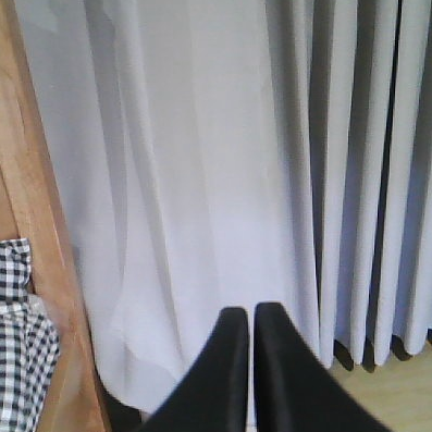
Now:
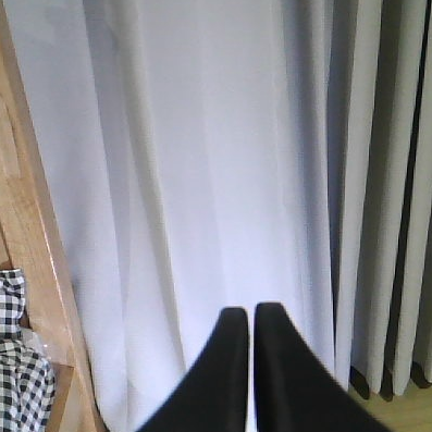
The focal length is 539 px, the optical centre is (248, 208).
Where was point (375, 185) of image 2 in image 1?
[355, 168]
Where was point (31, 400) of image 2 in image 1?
[37, 356]
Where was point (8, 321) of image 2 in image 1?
[15, 286]
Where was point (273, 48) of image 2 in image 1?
[258, 37]
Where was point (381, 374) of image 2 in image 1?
[363, 347]
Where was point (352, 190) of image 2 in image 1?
[333, 172]
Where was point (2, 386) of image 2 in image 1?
[13, 339]
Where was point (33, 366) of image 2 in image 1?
[39, 326]
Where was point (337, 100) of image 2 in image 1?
[319, 87]
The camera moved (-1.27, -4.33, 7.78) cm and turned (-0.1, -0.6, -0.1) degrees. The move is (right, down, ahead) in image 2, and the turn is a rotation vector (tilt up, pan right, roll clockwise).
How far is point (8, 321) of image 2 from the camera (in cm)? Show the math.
In image 1: (15, 286)
Lens distortion: small
Without the rotation = (15, 286) rotated by (0.1, 0.6, 0.1) degrees = (22, 284)
Parallax in y = 284 − 321 = -37 px
Pixels from centre = 284 − 208 = 76 px
Depth = (focal length × move down − pixels from centre × move ahead) ÷ parallax = (539 × (-4.33) − 76 × 7.78) ÷ (-37) = (-2333.87 − 591.28) ÷ (-37) = -2925.15 ÷ (-37) = 79.1 cm
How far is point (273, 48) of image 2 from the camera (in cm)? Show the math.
In image 1: (258, 37)
Lens distortion: small
Without the rotation = (258, 37) rotated by (0.1, 0.6, 0.1) degrees = (264, 36)
Parallax in y = 36 − 48 = -12 px
Pixels from centre = 36 − 208 = -172 px
Depth = (focal length × move down − pixels from centre × move ahead) ÷ parallax = (539 × (-4.33) − (-172) × 7.78) ÷ (-12) = (-2333.87 − (-1338.16)) ÷ (-12) = -995.71 ÷ (-12) = 83.0 cm
